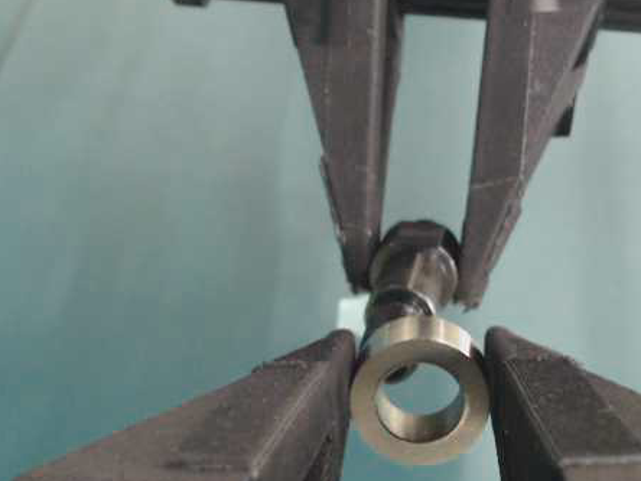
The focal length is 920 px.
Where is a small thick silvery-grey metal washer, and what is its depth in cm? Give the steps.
Location: (396, 347)
Opposite edges: (420, 317), (420, 464)
Size in the image = 464 - 317 = 147 px
Physical size: about 2.3 cm
Distance from the camera = focal length * physical size / size in the image = 920 * 2.3 / 147 = 14.4 cm
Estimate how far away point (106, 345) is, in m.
0.31
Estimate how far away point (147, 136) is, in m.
0.37
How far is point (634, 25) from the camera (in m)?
0.17
